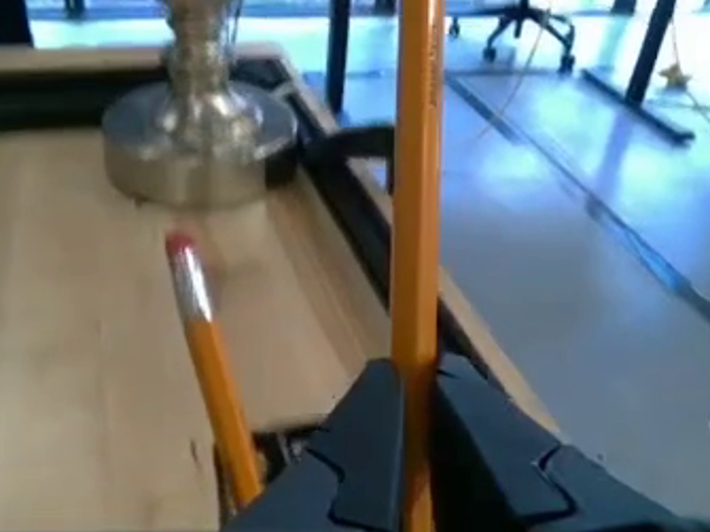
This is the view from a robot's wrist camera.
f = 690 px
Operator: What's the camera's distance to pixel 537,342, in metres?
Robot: Around 1.646 m.
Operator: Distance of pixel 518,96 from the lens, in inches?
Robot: It's about 115.5 in away.
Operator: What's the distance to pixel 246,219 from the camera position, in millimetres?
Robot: Roughly 417 mm.
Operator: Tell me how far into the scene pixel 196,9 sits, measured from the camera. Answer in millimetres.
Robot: Maybe 400 mm.
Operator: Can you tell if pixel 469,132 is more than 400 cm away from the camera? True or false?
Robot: False.
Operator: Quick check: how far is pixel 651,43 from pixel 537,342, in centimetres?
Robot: That's roughly 184.4 cm.
